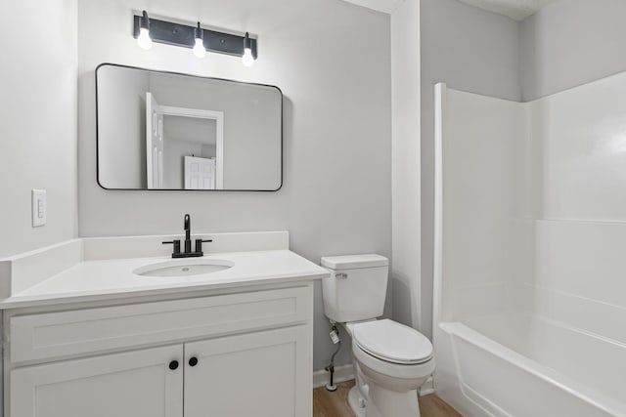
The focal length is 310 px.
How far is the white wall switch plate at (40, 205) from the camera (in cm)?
111.7
